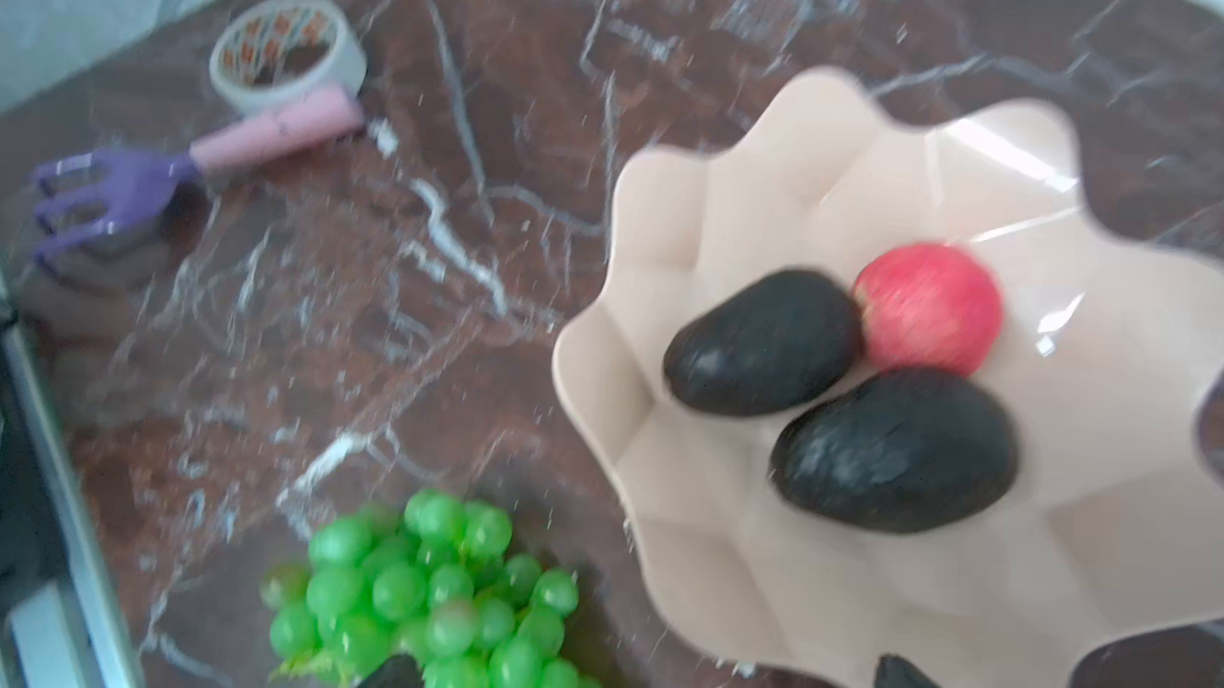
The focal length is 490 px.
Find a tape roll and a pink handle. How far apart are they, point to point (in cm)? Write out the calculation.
Tape roll: pixel (289, 32), depth ≈ 35.7 cm
Pink handle: pixel (312, 120), depth ≈ 31.1 cm
Difference in the image plane ≈ 9.7 cm
Depth difference = 35.7 − 31.1 = 4.6 cm
Straight-line distance = √(difference in the image plane² + depth difference²) = √(9.7² + 4.6²) = 10.7 cm
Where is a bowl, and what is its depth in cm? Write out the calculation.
Position in the image: (1118, 545)
Edge pixels: (840, 686), (1032, 102)
Apparent span = √((1032 − 840)² + (686 − 102)²) = 615 px
Real span ≈ 24.0 cm
Depth = focal length × real span / apparent span = 490 × 24.0 / 615 = 19.1 cm
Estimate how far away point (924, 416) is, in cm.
17.9
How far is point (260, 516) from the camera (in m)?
0.247
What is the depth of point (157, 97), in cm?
35.7
